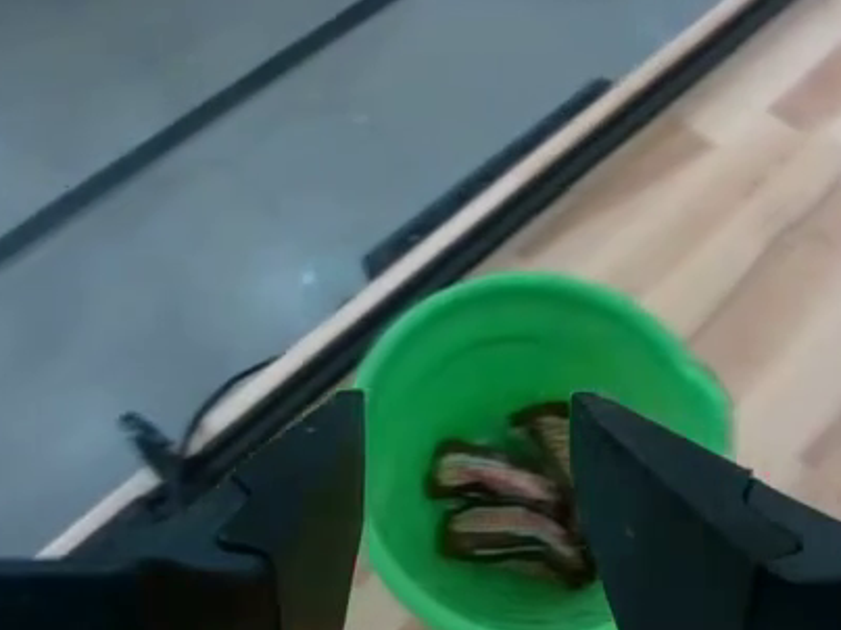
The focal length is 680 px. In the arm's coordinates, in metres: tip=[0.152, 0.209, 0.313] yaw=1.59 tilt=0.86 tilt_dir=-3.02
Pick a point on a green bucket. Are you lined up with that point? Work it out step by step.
Green bucket: pixel (520, 338)
Spot straight below the gripper: (496, 591)
Gap right in the picture ≈ 0.020 m
Gap up in the picture ≈ 0.120 m
Picture right, in the arm's axes = (cos(yaw), sin(yaw)) = (cos(1.59), sin(1.59)) = (-0.019, 1.000)
Picture up, in the arm's axes = (-sin(yaw), cos(yaw)) = (-1.000, -0.019)
Move = gap right × picture right + gap up × picture up = 0.020 × (-0.019, 1.000) + 0.120 × (-1.000, -0.019) = (-0.120, 0.018) m
Goal = tip + move = (0.152, 0.209) + (-0.120, 0.018) = (0.032, 0.227) m
Length of the move = √((-0.120)² + 0.018²) = 0.121 m
Lined up (within 0.02 m)? 0.121 ≥ 0.02, so no
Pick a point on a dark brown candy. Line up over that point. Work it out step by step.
Dark brown candy: pixel (512, 537)
Spot straight below the gripper: (496, 591)
Gap right in the picture ≈ 0.010 m
Gap up in the picture ≈ 0.029 m
Picture right, in the arm's axes = (cos(yaw), sin(yaw)) = (cos(1.59), sin(1.59)) = (-0.019, 1.000)
Picture up, in the arm's axes = (-sin(yaw), cos(yaw)) = (-1.000, -0.019)
Move = gap right × picture right + gap up × picture up = 0.010 × (-0.019, 1.000) + 0.029 × (-1.000, -0.019) = (-0.029, 0.009) m
Goal = tip + move = (0.152, 0.209) + (-0.029, 0.009) = (0.123, 0.218) m
Length of the move = √((-0.029)² + 0.009²) = 0.030 m
Lined up before the move (within 0.02 m)? 0.030 ≥ 0.02, so no
